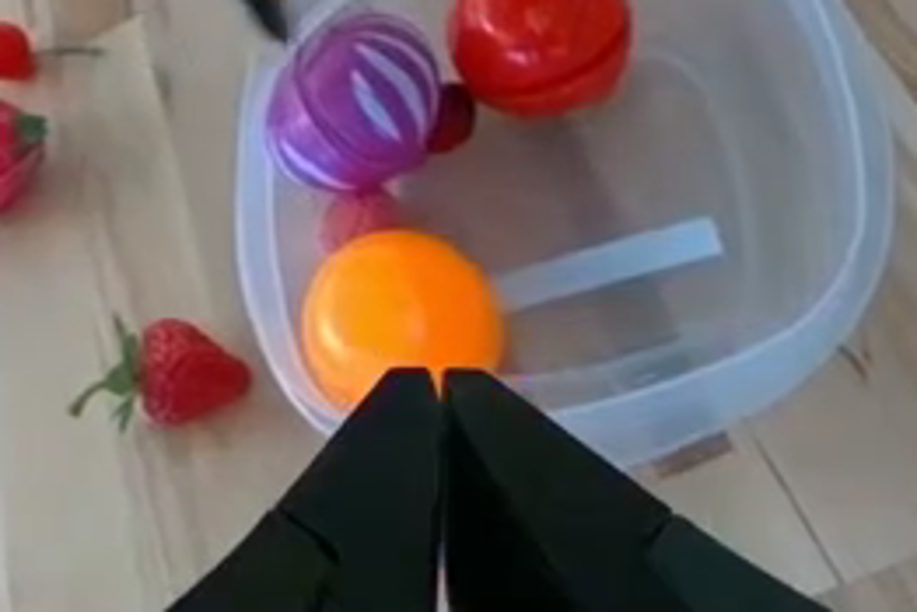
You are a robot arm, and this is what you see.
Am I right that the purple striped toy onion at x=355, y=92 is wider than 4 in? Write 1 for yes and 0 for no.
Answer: 0
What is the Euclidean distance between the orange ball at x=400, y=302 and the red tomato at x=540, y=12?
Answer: 3.5 in
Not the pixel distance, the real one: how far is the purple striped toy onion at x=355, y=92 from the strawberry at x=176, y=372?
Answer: 4.0 in
